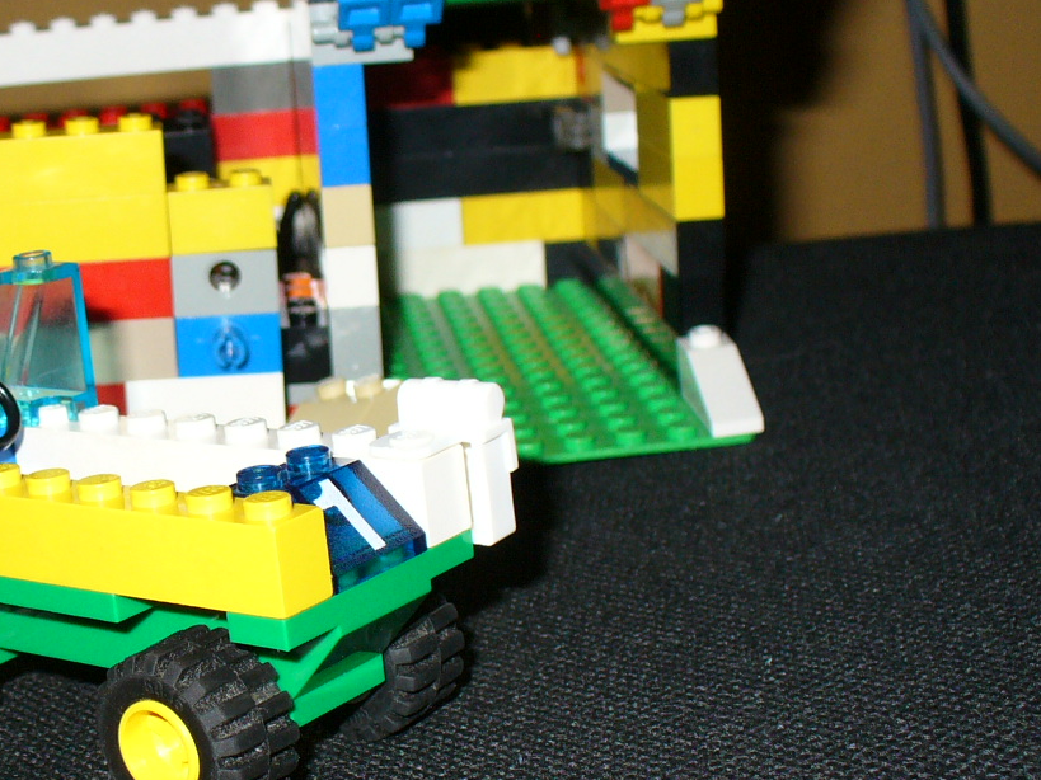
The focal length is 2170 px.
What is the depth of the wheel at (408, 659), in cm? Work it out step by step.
Endpoints: (442, 599), (361, 740)
Actual span ≈ 1.9 cm
Span in pixels = √((442 - 361)² + (740 - 599)²) = 163 px
Distance from the camera = focal length · actual span / span in pixels = 2170 · 1.9 / 163 = 25.3 cm
